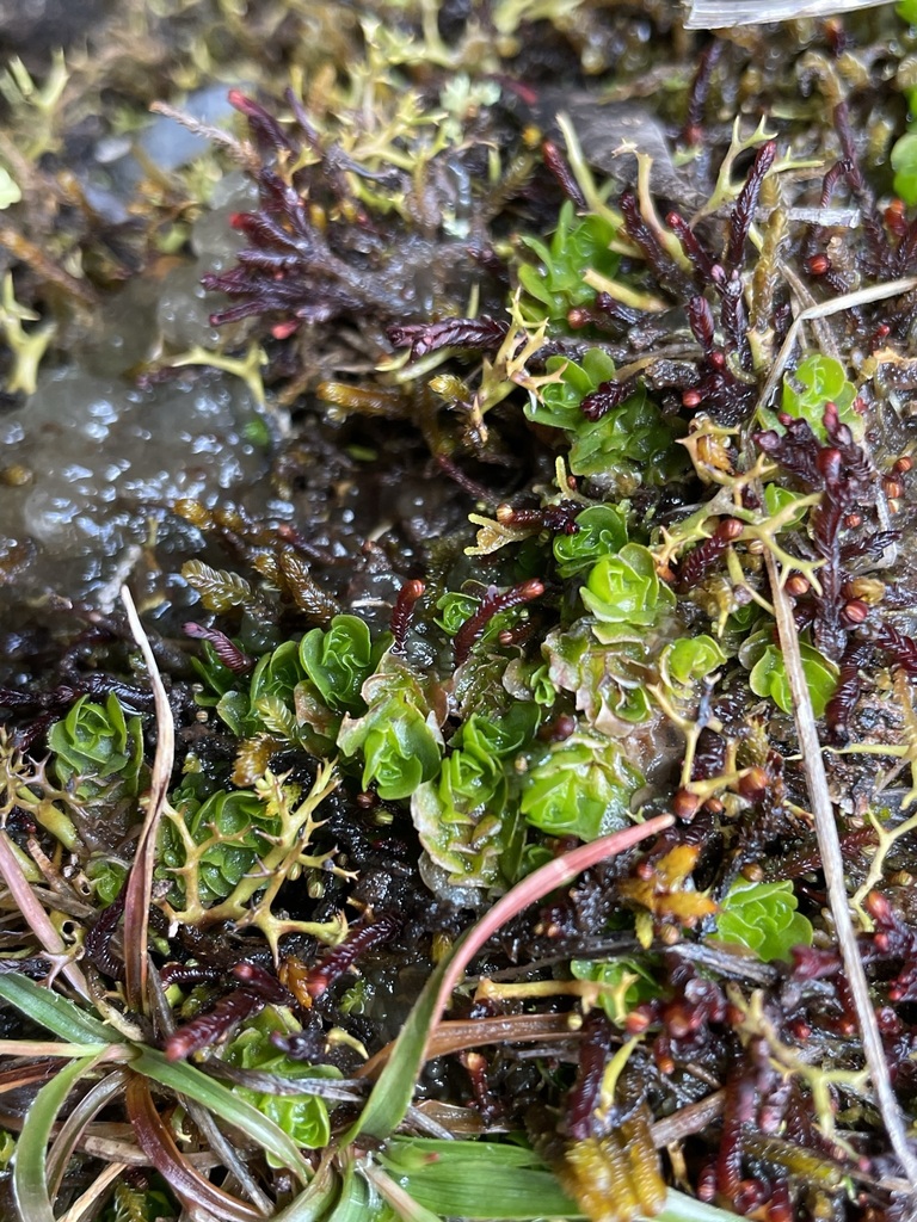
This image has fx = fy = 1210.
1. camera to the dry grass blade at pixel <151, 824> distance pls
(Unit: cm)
6.3 centimetres
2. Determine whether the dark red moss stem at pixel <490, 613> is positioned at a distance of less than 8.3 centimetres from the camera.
yep
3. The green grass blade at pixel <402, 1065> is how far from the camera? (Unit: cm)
5.9 centimetres
